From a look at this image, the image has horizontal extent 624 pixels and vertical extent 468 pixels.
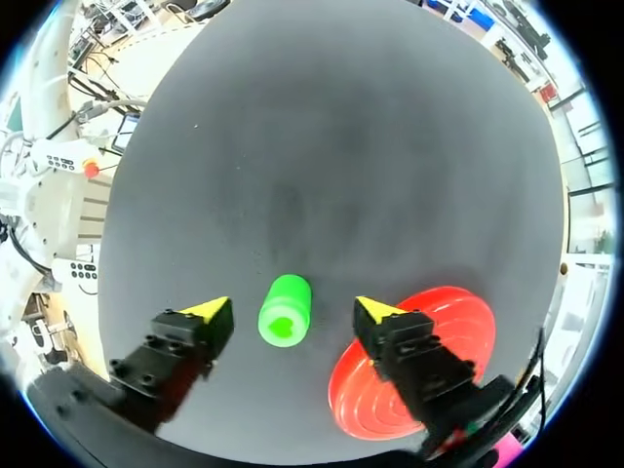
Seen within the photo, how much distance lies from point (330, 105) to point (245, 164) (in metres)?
0.079

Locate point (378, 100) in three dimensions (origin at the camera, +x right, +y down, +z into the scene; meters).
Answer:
(0.064, -0.103, 0.136)

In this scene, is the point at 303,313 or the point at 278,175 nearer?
the point at 303,313

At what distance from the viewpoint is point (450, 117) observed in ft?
0.432

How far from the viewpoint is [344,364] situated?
0.121 m

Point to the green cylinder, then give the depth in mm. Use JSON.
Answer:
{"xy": [284, 310], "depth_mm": 83}

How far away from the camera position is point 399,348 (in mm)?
58

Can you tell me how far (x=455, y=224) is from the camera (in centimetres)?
12.9

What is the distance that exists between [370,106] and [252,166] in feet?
0.341

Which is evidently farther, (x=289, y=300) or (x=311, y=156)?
(x=311, y=156)

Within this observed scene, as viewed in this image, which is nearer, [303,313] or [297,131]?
[303,313]

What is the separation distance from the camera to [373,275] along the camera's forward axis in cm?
13.2

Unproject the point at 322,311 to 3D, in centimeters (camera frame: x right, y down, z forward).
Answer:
(1.5, 5.8, 13.4)

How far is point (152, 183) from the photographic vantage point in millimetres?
145

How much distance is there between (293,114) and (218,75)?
9.3 cm

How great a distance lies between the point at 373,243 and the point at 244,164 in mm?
106

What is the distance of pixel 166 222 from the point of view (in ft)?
0.467

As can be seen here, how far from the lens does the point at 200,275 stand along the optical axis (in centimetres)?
13.9
